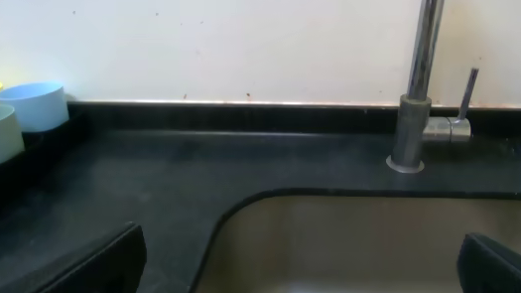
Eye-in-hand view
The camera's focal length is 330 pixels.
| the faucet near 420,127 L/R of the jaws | right |
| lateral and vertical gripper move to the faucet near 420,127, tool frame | right: 0.14 metres, down: 0.11 metres |
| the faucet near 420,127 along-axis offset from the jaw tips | 0.29 metres |
